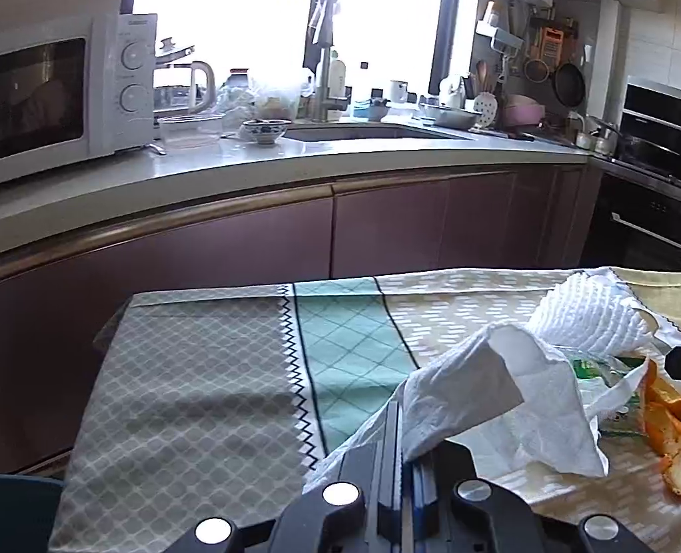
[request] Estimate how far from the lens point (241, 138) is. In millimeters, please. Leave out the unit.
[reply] 769
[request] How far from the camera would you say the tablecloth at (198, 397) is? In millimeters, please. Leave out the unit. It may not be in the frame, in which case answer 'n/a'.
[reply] 256
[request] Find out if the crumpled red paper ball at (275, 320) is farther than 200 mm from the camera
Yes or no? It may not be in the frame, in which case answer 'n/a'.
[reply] n/a
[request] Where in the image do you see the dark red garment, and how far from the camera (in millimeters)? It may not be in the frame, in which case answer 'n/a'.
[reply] n/a
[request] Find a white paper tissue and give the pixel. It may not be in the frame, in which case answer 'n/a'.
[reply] (498, 404)
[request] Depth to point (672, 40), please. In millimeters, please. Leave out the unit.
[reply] 1333
